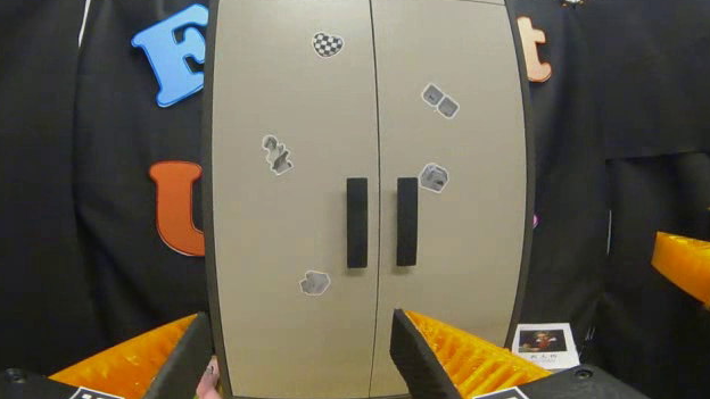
the point at (385, 387) vs the point at (576, 231) closest: the point at (385, 387)
the point at (361, 362) z distance from camera: 0.568 m
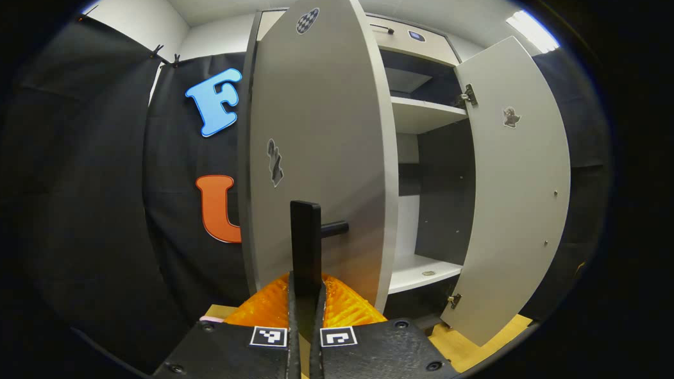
the point at (422, 80) vs the point at (266, 213) closest: the point at (266, 213)
the point at (424, 215) z distance from camera: 0.625 m
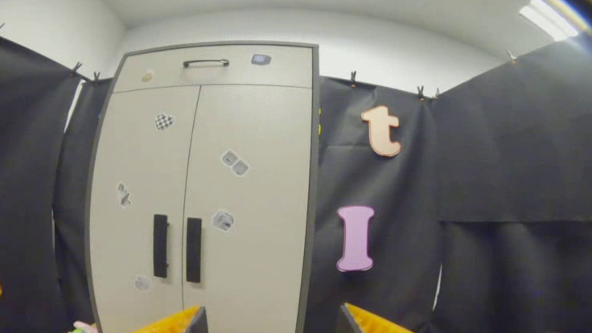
the point at (103, 289) vs the point at (428, 63) closest: the point at (103, 289)
the point at (137, 35) z distance from camera: 1.265 m
